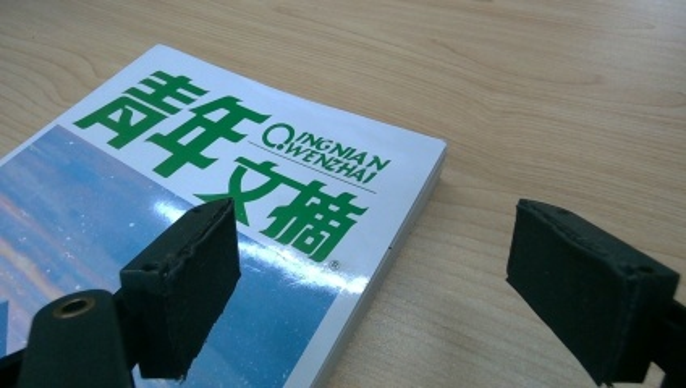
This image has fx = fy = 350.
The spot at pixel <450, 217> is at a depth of 6.2 inches.
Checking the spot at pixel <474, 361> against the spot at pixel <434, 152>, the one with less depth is the spot at pixel <474, 361>.
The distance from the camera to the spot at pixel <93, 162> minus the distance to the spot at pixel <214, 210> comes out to 3.1 inches.
